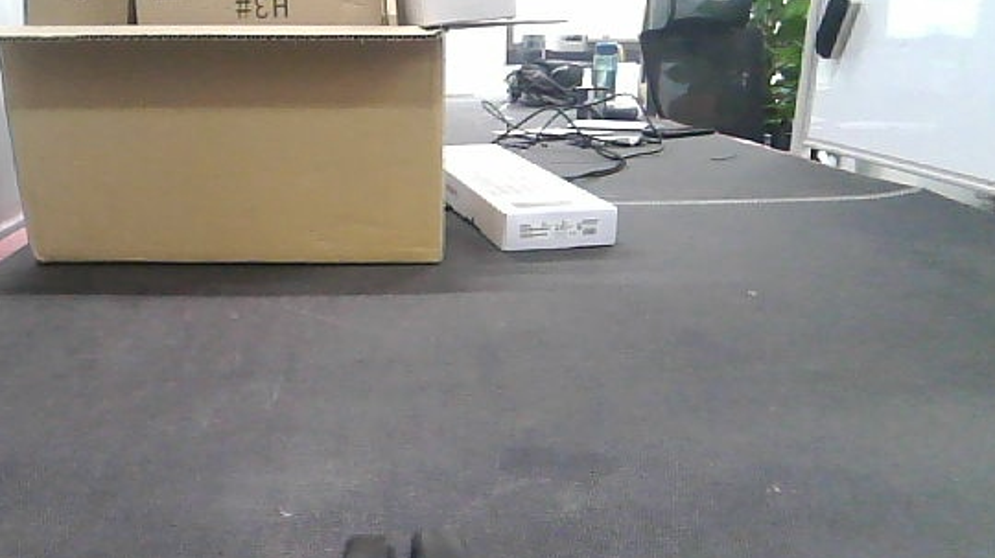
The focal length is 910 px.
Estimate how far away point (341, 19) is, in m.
0.939
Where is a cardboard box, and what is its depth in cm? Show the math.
Position in the image: (175, 144)
Edges: (13, 143), (441, 143)
Apparent size = 441 - 13 = 428 px
Real size ≈ 44.1 cm
Distance from the camera = focal length × real size / apparent size = 910 × 44.1 / 428 = 93.8 cm
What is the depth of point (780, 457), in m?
0.558
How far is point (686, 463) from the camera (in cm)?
55.1
